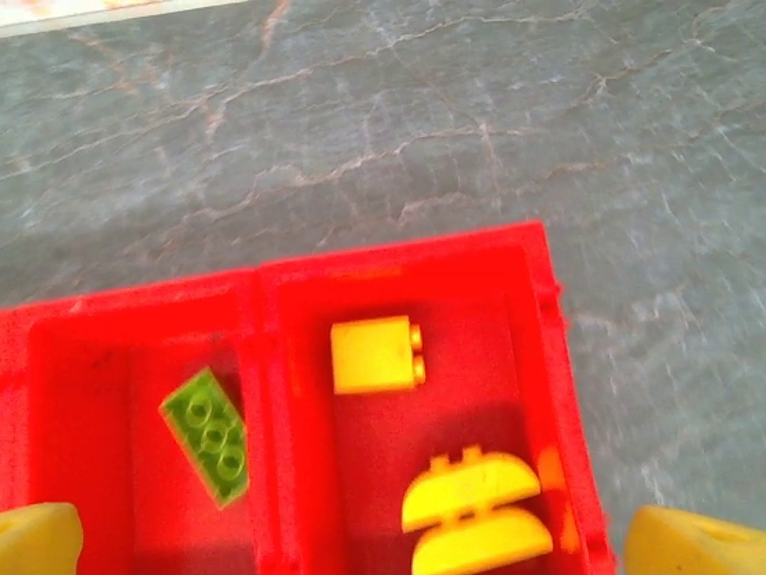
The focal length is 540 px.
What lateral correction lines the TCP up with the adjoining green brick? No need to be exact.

8 cm left

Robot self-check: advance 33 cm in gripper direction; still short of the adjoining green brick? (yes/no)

no

